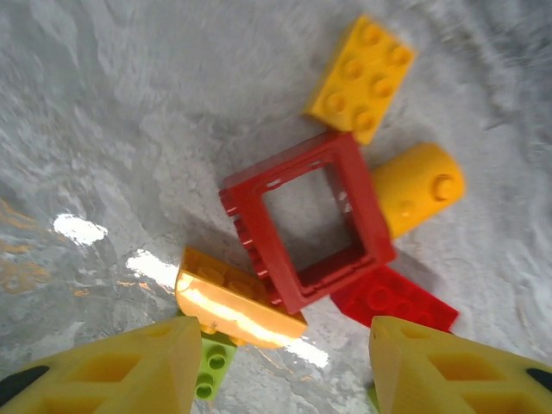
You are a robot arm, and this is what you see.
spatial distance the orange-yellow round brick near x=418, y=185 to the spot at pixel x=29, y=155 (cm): 17.3
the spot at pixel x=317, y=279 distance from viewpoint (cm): 15.6
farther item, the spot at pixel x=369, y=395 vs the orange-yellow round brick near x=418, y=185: spot at pixel x=369, y=395
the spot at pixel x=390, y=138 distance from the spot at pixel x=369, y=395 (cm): 15.4
